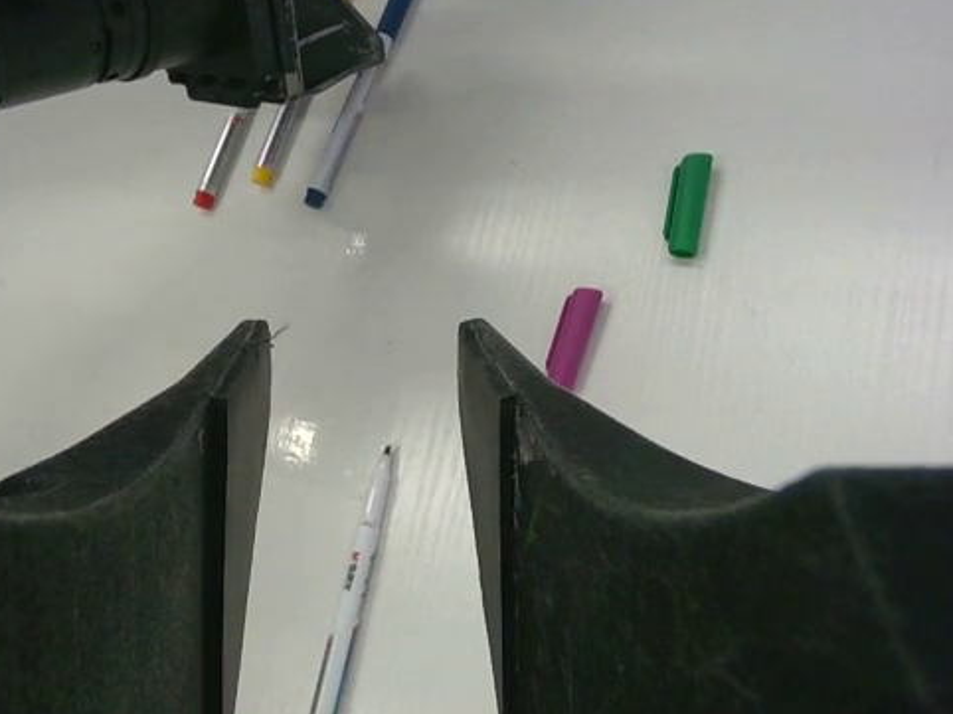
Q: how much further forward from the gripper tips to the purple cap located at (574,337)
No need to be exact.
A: 3 in from the fingertips.
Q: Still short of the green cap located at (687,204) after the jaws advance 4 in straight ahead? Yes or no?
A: yes
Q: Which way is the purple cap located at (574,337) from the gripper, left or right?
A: That's right.
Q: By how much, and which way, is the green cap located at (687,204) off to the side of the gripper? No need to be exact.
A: Roughly 5 in to the right.
